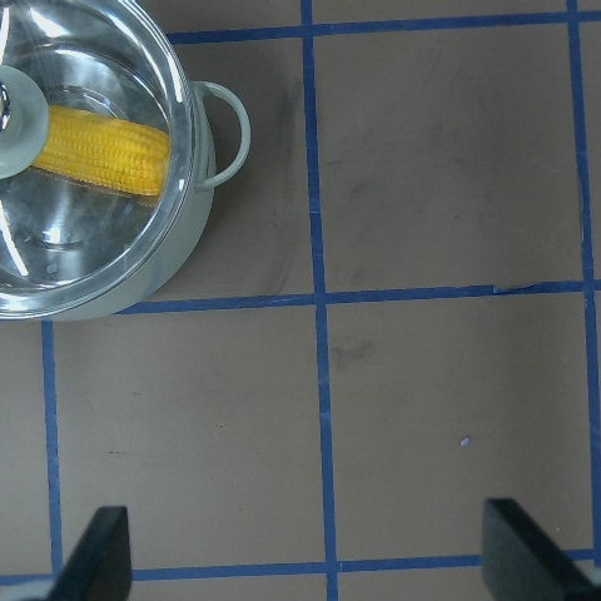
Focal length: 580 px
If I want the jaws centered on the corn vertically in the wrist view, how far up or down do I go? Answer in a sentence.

I'd say 144 millimeters up.

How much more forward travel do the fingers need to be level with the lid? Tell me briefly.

Something like 295 millimeters.

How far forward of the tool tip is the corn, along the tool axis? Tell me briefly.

Close to 278 millimeters.

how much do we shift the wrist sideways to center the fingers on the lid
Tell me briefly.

203 millimeters left, roughly.

